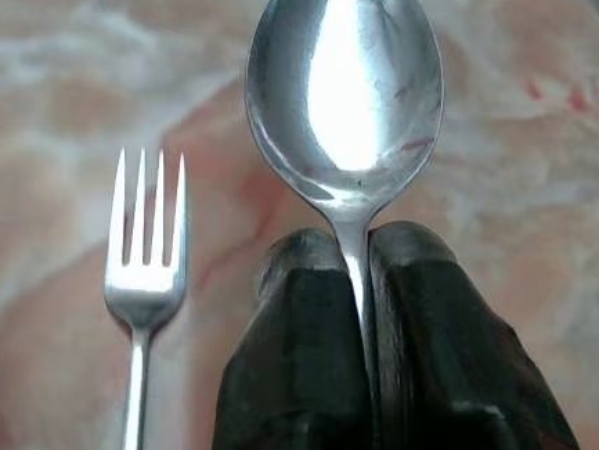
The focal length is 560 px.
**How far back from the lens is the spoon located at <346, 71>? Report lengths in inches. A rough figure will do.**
Looks like 5 in.

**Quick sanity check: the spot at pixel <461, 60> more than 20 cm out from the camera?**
yes

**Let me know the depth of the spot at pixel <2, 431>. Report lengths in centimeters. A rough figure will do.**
Approximately 13 cm.

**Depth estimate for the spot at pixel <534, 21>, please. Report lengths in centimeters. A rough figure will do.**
Roughly 32 cm.

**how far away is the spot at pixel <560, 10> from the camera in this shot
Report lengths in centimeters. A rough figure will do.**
The depth is 33 cm.

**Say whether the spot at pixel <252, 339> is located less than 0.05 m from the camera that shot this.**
no

